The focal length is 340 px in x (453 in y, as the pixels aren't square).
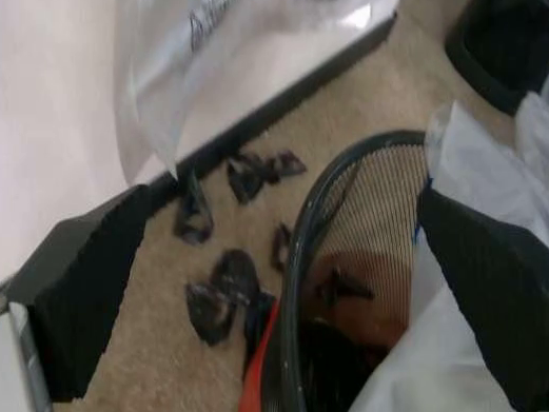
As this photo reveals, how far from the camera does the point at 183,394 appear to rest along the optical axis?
1.248 ft

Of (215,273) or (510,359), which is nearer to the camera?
(510,359)

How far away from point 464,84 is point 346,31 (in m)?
0.366

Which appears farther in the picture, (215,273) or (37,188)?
(215,273)

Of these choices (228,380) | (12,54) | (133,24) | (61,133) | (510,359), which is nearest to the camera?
(510,359)

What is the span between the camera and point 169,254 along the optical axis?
442 millimetres

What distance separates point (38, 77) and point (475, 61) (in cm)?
83.5

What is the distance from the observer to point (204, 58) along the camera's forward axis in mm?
258

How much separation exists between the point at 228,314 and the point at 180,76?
0.265 meters

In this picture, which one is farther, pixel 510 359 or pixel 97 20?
pixel 97 20

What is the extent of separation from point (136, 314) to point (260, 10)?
0.289 meters

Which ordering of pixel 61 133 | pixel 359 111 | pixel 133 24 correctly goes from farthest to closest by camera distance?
pixel 359 111
pixel 61 133
pixel 133 24

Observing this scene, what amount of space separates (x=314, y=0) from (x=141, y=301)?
1.044 feet

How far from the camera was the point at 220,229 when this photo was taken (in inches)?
18.97

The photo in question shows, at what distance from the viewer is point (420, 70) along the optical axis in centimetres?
76.4

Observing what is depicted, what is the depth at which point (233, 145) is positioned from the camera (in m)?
0.508

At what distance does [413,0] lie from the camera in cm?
88.0

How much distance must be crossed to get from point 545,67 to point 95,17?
0.807 metres

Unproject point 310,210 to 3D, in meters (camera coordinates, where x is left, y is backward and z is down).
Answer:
(-0.023, -0.216, 0.002)

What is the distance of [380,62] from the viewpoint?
73.7cm

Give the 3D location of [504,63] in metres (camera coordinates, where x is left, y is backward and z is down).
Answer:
(-0.476, -0.735, -0.222)

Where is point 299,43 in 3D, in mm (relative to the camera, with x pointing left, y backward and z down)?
(-36, -479, -170)

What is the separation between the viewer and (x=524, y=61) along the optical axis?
0.710 m
